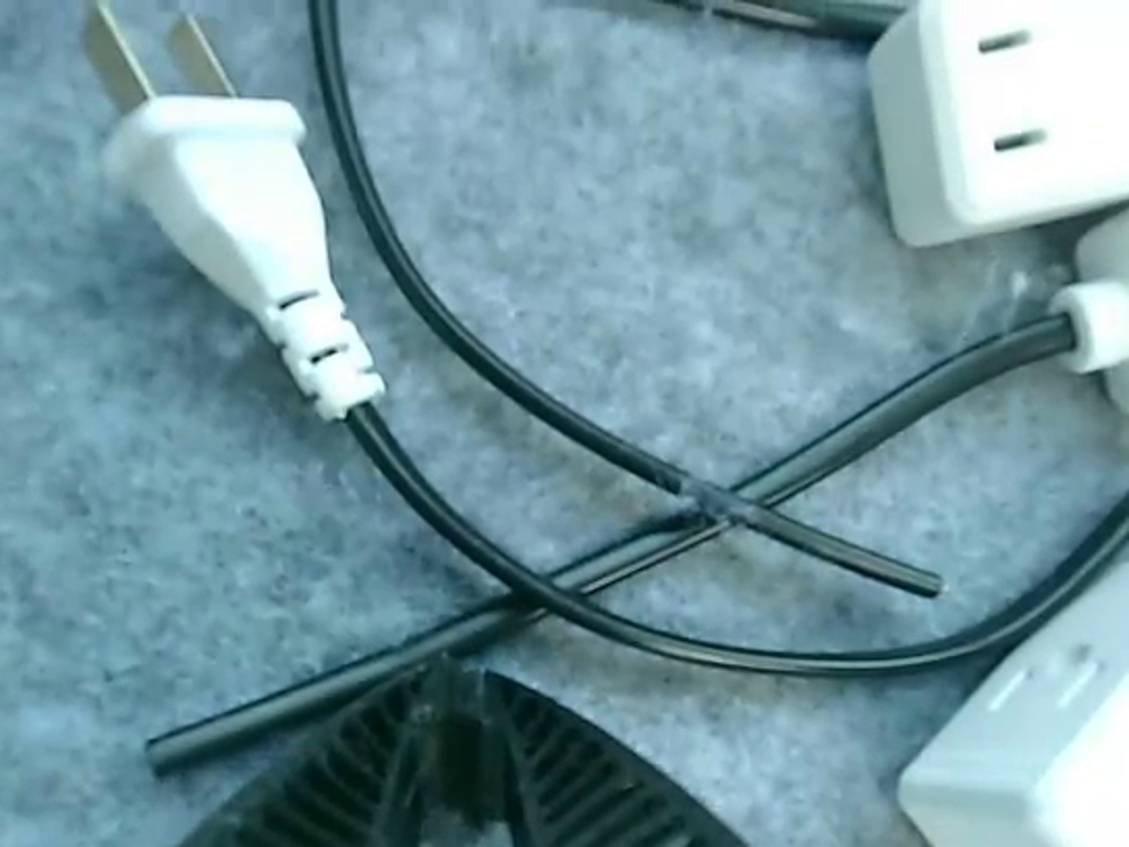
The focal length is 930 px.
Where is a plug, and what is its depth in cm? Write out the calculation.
Pixel: (212, 156)
Edges: (181, 251), (298, 146)
Size in pixels = √((298 − 181)² + (251 − 146)²) = 157 px
Real size ≈ 1.9 cm
Distance from the camera = focal length × real size / size in pixels = 930 × 1.9 / 157 = 11.3 cm
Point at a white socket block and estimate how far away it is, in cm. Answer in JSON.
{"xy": [1047, 794], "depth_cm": 9.5}
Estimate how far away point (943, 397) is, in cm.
12.6
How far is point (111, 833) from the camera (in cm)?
11.2
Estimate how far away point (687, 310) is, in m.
0.128
